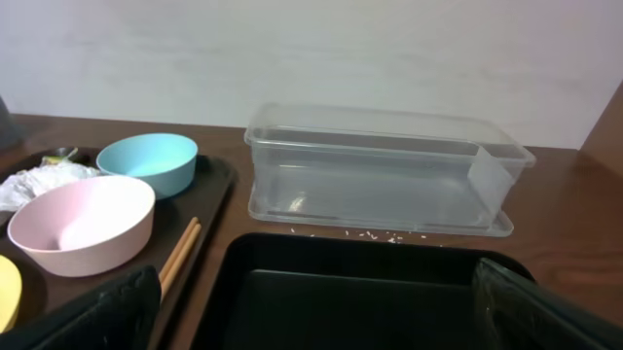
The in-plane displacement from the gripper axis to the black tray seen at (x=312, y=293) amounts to 0.3 centimeters to the right and 15.1 centimeters down.
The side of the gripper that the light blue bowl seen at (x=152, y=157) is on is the left.
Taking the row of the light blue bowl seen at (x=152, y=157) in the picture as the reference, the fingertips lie below it.
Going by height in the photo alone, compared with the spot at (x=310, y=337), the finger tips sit higher.
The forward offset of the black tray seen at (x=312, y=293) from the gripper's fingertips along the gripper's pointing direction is 14.8 centimeters.
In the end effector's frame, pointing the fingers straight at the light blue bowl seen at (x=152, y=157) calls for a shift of 22.6 centimeters to the left and 9.4 centimeters down.
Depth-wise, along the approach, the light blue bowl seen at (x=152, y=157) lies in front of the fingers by 34.6 centimeters.
